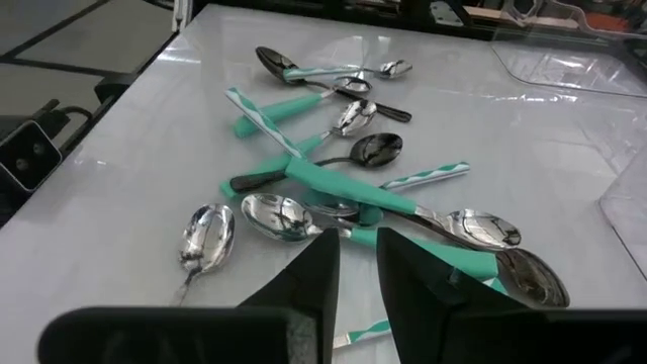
In a frame centered on the dark shiny spoon at (376, 150) with image x pointing right, is the x coordinate of the teal-and-white striped handle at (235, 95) positive or negative?
negative
Is pulling the dark shiny spoon at (376, 150) to the right in the photo a way to move it away from the teal-and-white striped handle?
yes
Splitting the image down the middle, would the left piece hold more or less of the silver spoon at (207, 244) than the right piece?
more
